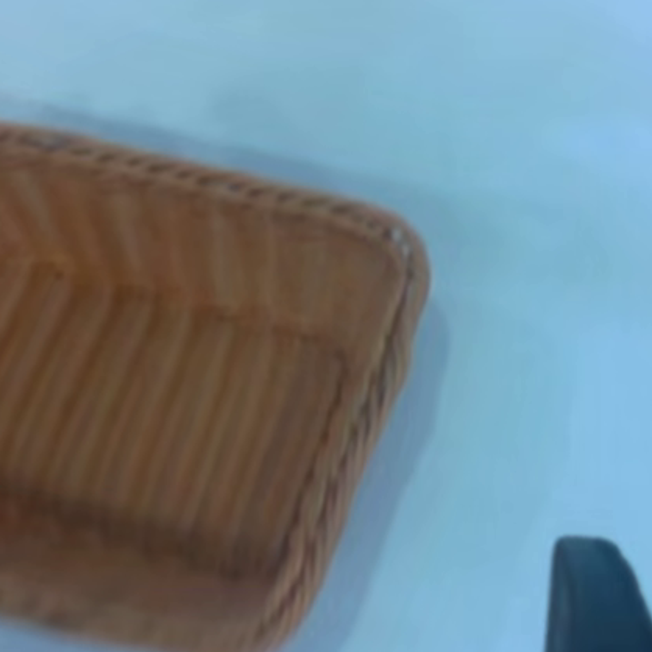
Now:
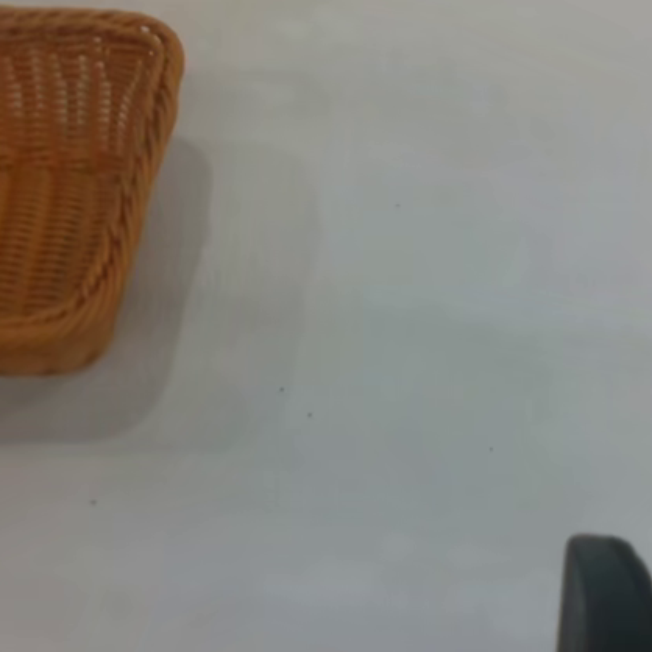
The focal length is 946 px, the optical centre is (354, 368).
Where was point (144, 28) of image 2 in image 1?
[394, 232]
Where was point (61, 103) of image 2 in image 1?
[292, 275]
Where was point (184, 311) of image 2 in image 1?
[391, 539]
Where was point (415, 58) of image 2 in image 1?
out of view
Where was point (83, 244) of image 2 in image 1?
[294, 437]
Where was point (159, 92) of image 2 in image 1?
[396, 324]
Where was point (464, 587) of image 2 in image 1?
out of view
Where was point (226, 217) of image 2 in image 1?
[460, 417]
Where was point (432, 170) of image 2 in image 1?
out of view
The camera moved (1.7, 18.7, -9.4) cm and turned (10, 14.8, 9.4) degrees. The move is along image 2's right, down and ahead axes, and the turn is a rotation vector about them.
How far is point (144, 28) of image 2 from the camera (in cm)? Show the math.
Same point in image 1: (394, 232)
Lens distortion: small
Without the rotation = (394, 232) rotated by (-10, -14.8, -9.4) degrees = (138, 413)
Shift in y = 413 - 28 = 385 px
Pixels from centre = 413 - 368 = 45 px
Depth = (focal length × move down - pixels from centre × move ahead) / shift = (946 × 18.7 - 45 × (-9.4)) / 385 = (17690.2 - (-423)) / 385 = 18113.2 / 385 = 47.0 cm
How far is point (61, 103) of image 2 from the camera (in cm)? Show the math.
Same point in image 1: (292, 275)
Lens distortion: small
Without the rotation = (292, 275) rotated by (-10, -14.8, -9.4) degrees = (36, 473)
Shift in y = 473 - 103 = 370 px
Pixels from centre = 473 - 368 = 105 px
Depth = (focal length × move down - pixels from centre × move ahead) / shift = (946 × 18.7 - 105 × (-9.4)) / 370 = (17690.2 - (-987)) / 370 = 18677.2 / 370 = 50.5 cm
